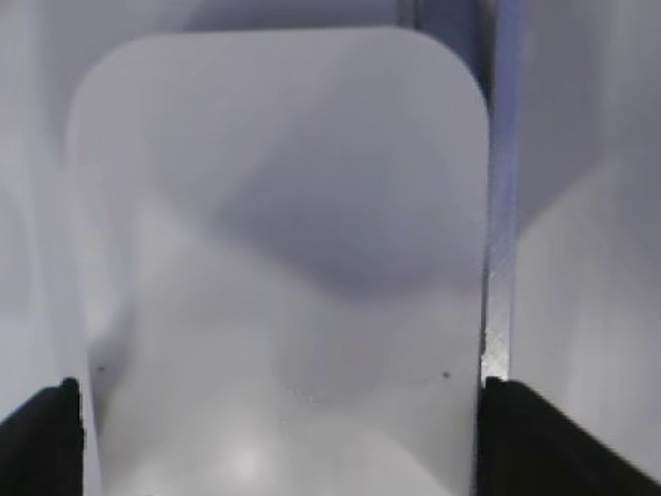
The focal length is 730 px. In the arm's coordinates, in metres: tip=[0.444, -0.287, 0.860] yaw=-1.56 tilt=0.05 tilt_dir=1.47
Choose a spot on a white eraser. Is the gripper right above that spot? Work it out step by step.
White eraser: at (279, 334)
Spot straight below the gripper: (275, 430)
Error right in the image: about 0.001 m
Error up in the image: about 0.018 m
Image right, in the arm's axes = (cos(yaw), sin(yaw)) = (cos(-1.56), sin(-1.56)) = (0.011, -1.000)
Image up, in the arm's axes = (-sin(yaw), cos(yaw)) = (1.000, 0.011)
Move = error right * image right + error up * image up = 0.001 * (0.011, -1.000) + 0.018 * (1.000, 0.011) = (0.018, -0.001) m
New position = tip + move = (0.444, -0.287) + (0.018, -0.001) = (0.462, -0.288) m
Distance to move = sqrt(0.018^2 + (-0.001)^2) = 0.018 m
Lined up (within 0.02 m)? 0.018 < 0.02, so yes
